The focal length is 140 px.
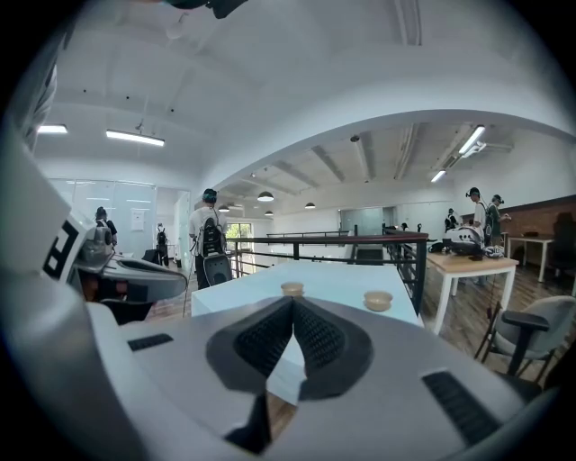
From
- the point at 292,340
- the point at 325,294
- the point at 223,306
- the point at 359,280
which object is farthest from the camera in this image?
the point at 359,280

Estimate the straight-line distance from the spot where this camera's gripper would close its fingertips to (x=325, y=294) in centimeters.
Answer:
60.0

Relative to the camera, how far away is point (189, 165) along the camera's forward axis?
124.44 inches

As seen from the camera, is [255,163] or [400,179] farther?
[400,179]

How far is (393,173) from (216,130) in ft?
22.115

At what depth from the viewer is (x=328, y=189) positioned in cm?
645.2

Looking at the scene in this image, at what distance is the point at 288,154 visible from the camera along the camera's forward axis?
1.766 m

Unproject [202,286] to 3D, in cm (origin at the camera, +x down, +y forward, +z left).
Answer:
(73.8, 142.6, 114.0)

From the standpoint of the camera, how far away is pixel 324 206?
6.468m

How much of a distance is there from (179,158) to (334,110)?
4.073 metres

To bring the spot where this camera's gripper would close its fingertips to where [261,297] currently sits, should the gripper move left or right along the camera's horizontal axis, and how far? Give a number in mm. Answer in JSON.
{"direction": "left", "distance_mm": 148}

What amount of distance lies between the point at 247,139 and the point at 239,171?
0.620 m

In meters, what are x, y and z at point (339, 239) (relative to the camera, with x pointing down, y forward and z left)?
(0.120, 1.278, -0.450)

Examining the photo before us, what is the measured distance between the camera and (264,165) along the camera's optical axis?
2038 millimetres

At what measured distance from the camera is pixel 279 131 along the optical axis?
168.2 cm

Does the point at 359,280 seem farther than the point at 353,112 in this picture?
No

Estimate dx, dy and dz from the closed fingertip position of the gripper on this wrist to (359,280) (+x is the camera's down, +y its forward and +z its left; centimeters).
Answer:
(26.7, 63.8, -40.6)

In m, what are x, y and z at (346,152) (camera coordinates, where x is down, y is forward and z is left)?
(-2.652, 4.270, -1.855)

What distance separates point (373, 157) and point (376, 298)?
537.0cm

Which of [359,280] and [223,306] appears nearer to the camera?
[223,306]

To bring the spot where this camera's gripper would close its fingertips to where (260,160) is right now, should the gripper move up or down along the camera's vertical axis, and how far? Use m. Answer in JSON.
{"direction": "up", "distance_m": 1.060}

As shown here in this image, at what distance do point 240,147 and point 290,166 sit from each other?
10.680 feet

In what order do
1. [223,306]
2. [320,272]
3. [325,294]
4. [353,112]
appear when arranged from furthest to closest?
[353,112] > [320,272] > [325,294] > [223,306]

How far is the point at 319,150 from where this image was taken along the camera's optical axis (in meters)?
4.173

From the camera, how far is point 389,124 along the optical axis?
1047mm

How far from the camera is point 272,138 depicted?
5.756 ft

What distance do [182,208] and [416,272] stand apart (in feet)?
17.686
